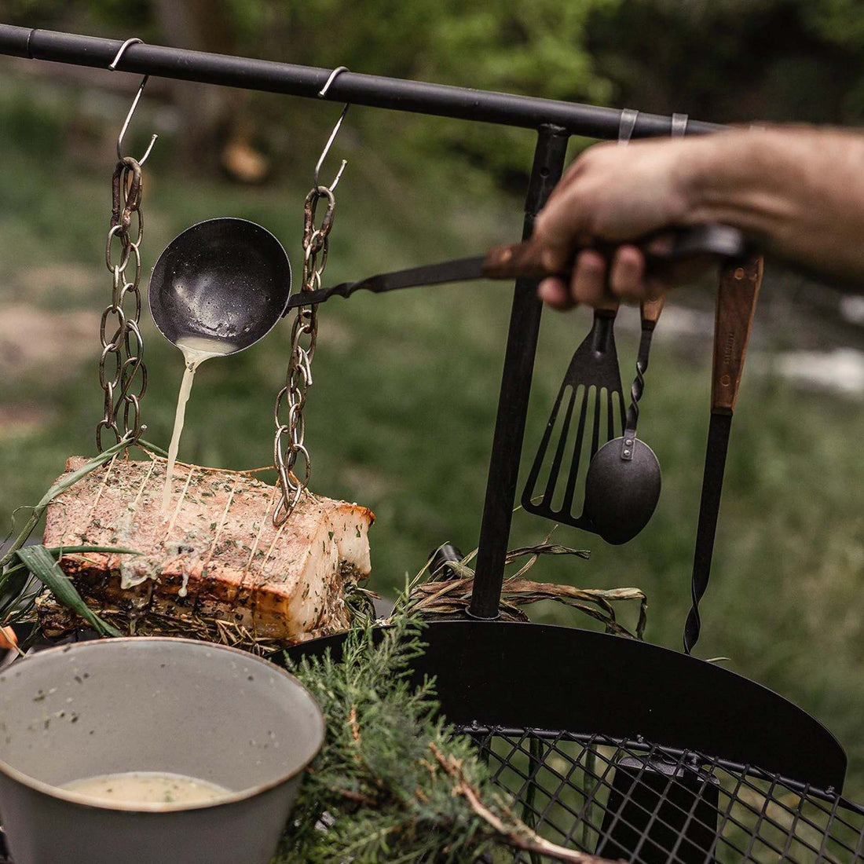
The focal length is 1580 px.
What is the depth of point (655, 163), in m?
0.90
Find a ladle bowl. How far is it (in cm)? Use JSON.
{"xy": [221, 283], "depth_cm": 120.3}
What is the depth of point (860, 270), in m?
0.89
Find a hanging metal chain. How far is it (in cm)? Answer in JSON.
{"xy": [302, 362], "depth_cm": 114.5}
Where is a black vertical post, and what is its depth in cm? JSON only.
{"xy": [513, 390], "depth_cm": 114.4}
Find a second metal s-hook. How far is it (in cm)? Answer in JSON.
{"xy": [134, 104], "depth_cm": 115.2}
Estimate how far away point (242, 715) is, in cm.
99.9
